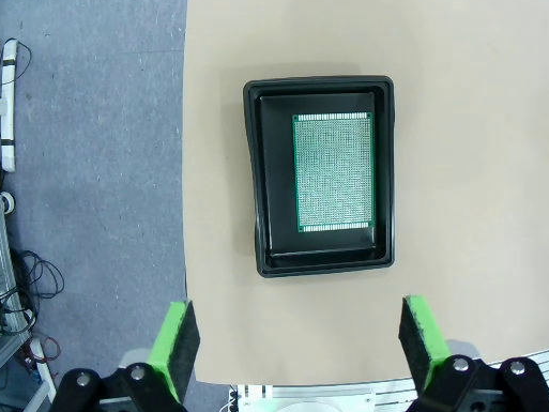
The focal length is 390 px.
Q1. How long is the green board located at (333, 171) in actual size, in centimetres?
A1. 12.0 cm

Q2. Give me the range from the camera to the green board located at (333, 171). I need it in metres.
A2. 0.387 m

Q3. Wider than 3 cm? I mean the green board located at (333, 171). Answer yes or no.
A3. yes

